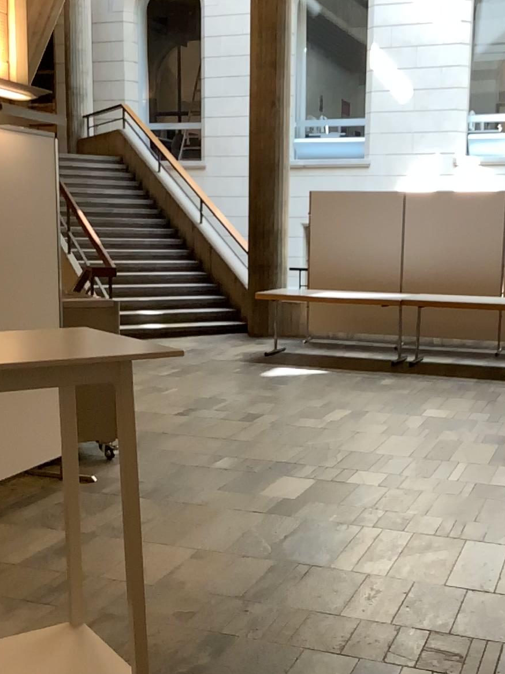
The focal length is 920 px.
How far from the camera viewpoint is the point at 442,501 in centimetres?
487

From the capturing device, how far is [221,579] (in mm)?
3866

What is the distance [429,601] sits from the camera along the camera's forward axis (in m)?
3.66

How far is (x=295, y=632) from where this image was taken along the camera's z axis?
3.39 metres

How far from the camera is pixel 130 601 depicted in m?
2.61

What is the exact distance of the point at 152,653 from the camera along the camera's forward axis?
3221mm

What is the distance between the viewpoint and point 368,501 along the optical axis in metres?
4.85

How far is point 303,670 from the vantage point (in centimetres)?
310

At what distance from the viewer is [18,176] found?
493 centimetres
